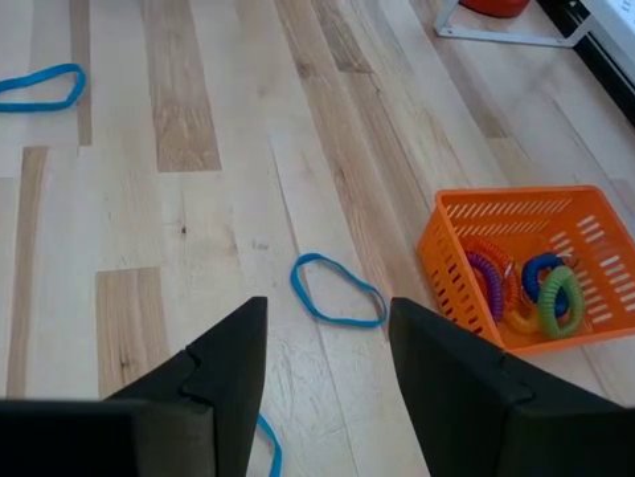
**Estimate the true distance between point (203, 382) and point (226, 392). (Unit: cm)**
0.5 cm

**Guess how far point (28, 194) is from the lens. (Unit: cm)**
26.5 cm

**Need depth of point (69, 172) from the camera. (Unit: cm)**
28.1 cm

